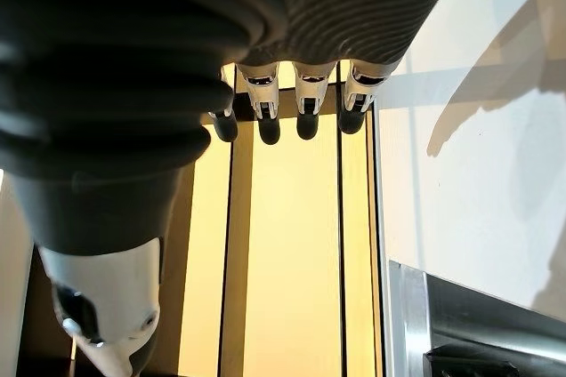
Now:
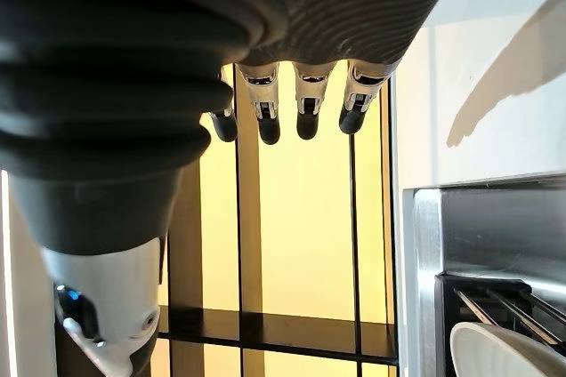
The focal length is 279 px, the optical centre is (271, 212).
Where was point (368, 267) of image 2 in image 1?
[356, 335]
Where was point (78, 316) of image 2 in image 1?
on the gripper
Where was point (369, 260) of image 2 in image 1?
[357, 328]
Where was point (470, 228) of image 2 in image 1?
[455, 303]
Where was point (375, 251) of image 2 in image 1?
[363, 318]
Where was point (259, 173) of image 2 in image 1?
[249, 232]
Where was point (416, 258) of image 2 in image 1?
[404, 332]
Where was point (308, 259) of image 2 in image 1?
[294, 324]
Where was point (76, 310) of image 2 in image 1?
on the gripper
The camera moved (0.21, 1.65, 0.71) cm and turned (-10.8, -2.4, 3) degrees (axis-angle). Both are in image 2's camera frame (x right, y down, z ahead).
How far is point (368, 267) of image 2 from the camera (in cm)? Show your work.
Match in image 1: (356, 335)
Lens distortion: small
With the camera's turn undone = (356, 335) rotated by (10.8, 2.4, -3) degrees = (368, 273)
Disparity in y = 273 - 267 = 6 px, too small to triangulate
Depth ≈ 71.1 cm
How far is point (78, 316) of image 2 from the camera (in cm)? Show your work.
Match in image 1: it moves with the camera, so can't triangulate
Depth ≈ 7.0 cm
